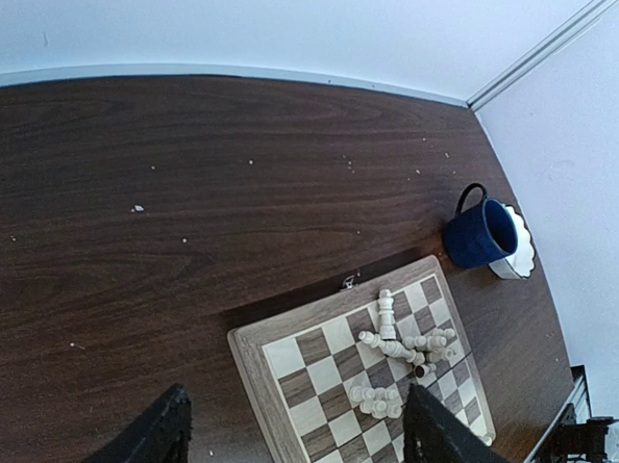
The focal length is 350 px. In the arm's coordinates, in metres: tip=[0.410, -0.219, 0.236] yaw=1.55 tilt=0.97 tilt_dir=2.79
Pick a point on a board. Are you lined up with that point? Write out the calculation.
Board: at (300, 358)
Where the gripper would land if lowered straight down: (186, 389)
Error right in the picture ≈ 0.098 m
Error up in the picture ≈ 0.035 m
Picture right, in the arm's axes = (cos(yaw), sin(yaw)) = (cos(1.55), sin(1.55)) = (0.021, 1.000)
Picture up, in the arm's axes = (-sin(yaw), cos(yaw)) = (-1.000, 0.021)
Move = error right × picture right + error up × picture up = 0.098 × (0.021, 1.000) + 0.035 × (-1.000, 0.021) = (-0.033, 0.099) m
Goal = tip + move = (0.410, -0.219) + (-0.033, 0.099) = (0.377, -0.120) m
Distance to move = √((-0.033)² + 0.099²) = 0.104 m
Lined up (within 0.02 m)? 0.104 ≥ 0.02, so no
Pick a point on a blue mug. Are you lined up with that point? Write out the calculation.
Blue mug: at (480, 234)
Where the gripper would land if lowered straight down: (186, 389)
Error right in the picture ≈ 0.346 m
Error up in the picture ≈ 0.190 m
Picture right, in the arm's axes = (cos(yaw), sin(yaw)) = (cos(1.55), sin(1.55)) = (0.021, 1.000)
Picture up, in the arm's axes = (-sin(yaw), cos(yaw)) = (-1.000, 0.021)
Move = error right × picture right + error up × picture up = 0.346 × (0.021, 1.000) + 0.190 × (-1.000, 0.021) = (-0.183, 0.350) m
Goal = tip + move = (0.410, -0.219) + (-0.183, 0.350) = (0.227, 0.131) m
Distance to move = √((-0.183)² + 0.350²) = 0.395 m
Lined up (within 0.02 m)? 0.395 ≥ 0.02, so no
